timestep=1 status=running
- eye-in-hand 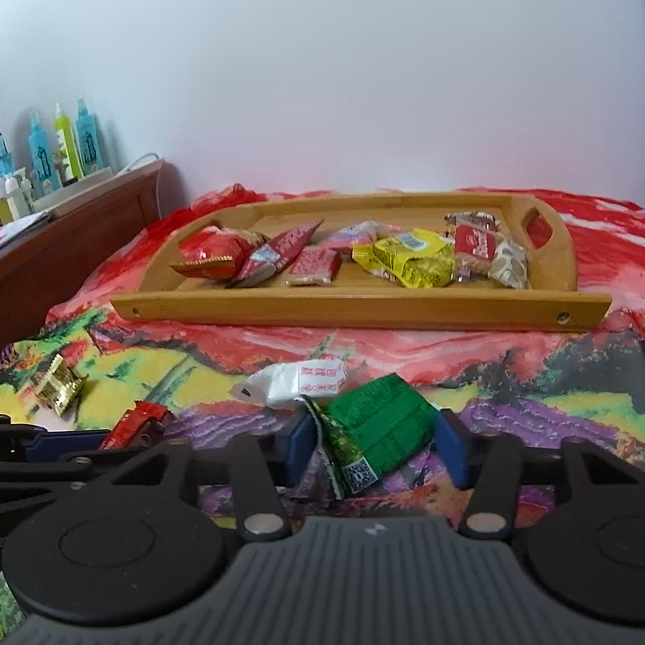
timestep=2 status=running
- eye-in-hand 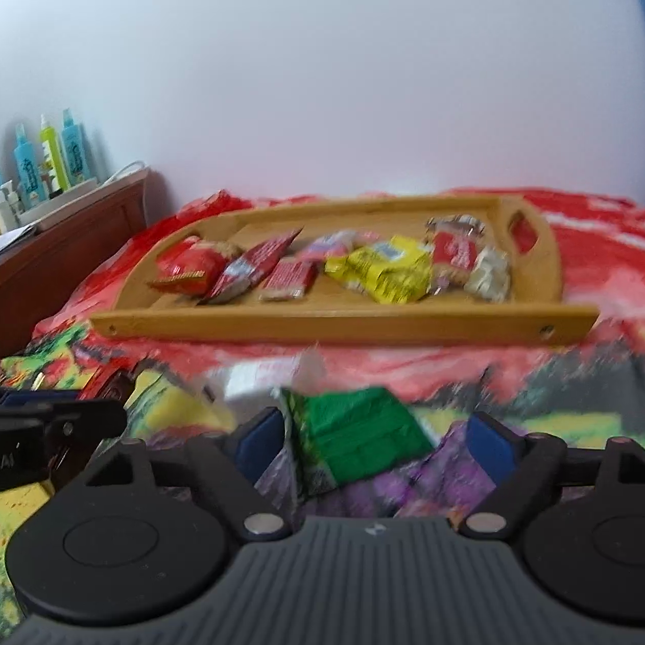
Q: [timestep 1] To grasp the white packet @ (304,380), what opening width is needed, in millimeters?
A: Around 17mm across.
